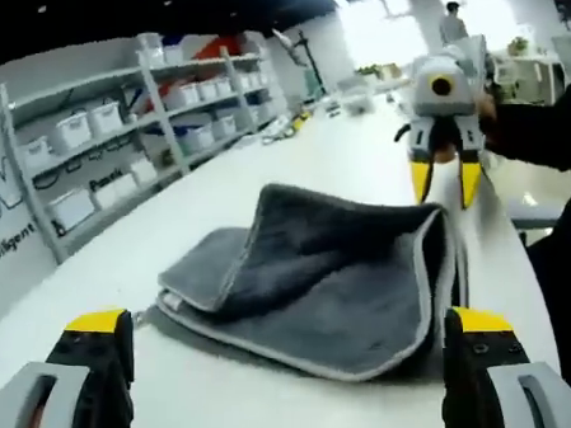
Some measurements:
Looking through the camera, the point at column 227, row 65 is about 333.6 cm away.
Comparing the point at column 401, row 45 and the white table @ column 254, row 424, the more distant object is the point at column 401, row 45.
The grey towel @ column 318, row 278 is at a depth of 24.2 cm.
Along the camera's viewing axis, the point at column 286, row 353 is 18.7 cm out.
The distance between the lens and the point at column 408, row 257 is 20.8 cm.
